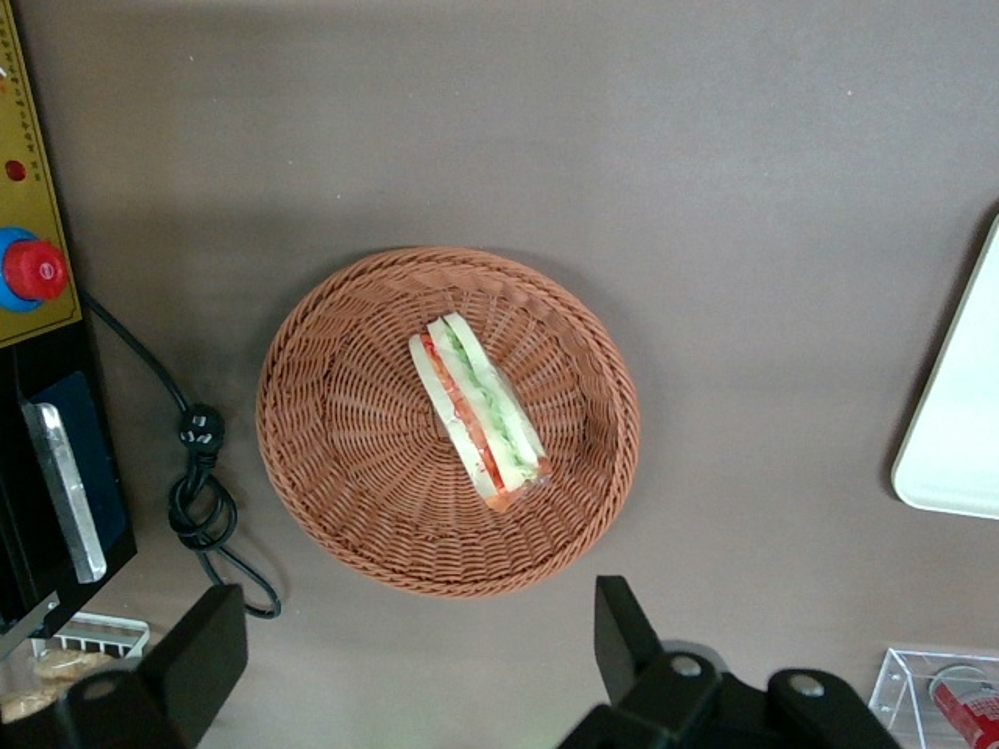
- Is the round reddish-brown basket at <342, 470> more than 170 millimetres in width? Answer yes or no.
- Yes.
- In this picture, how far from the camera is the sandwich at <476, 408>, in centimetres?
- 41.2 centimetres or so.
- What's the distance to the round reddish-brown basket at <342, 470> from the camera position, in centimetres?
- Around 52.2 centimetres.
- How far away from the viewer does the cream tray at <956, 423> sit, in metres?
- Estimated at 0.490 metres.
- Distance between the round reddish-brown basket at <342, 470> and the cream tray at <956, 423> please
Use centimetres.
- 51.0 centimetres or so.
